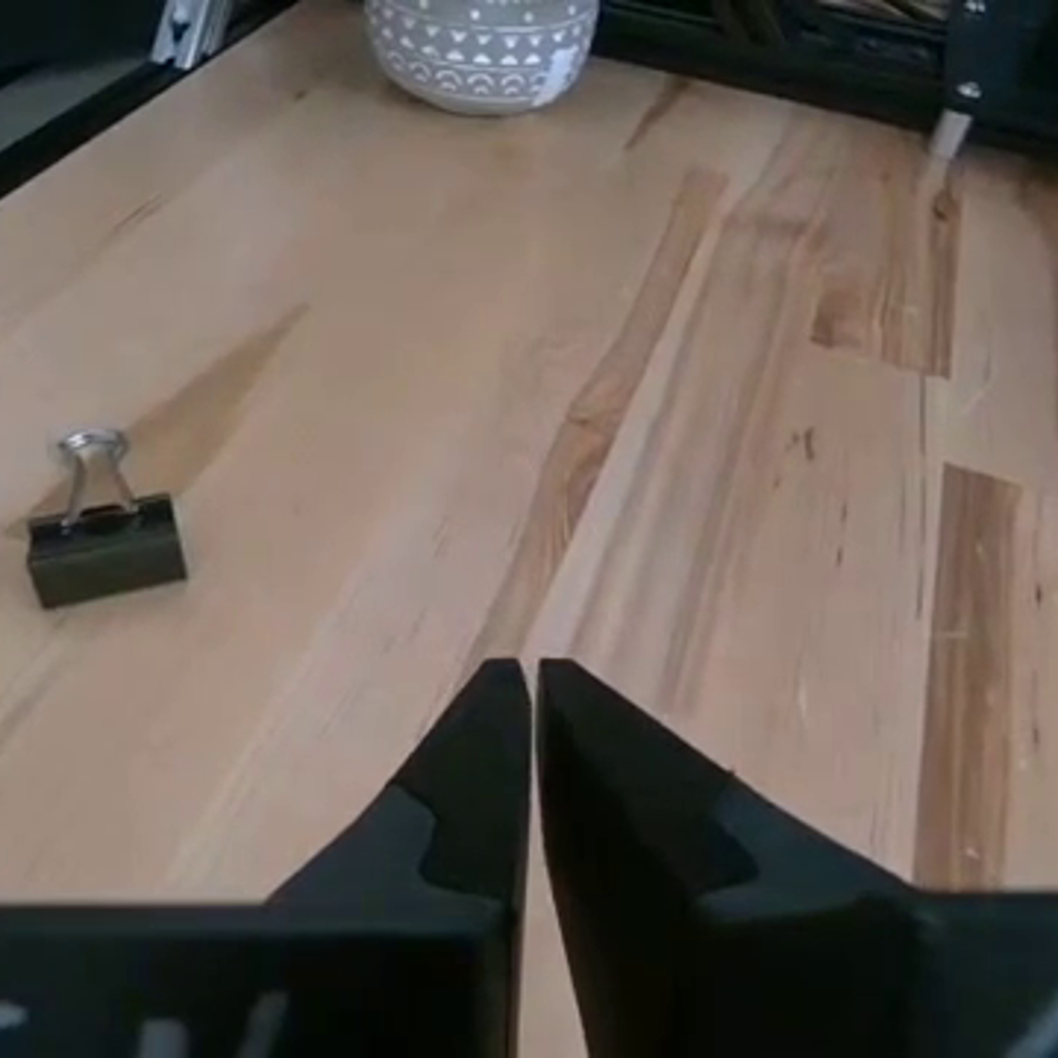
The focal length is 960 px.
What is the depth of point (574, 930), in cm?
8.6
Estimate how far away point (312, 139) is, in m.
0.36
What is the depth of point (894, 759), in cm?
19.9
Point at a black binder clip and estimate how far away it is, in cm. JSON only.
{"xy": [101, 548], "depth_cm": 20.8}
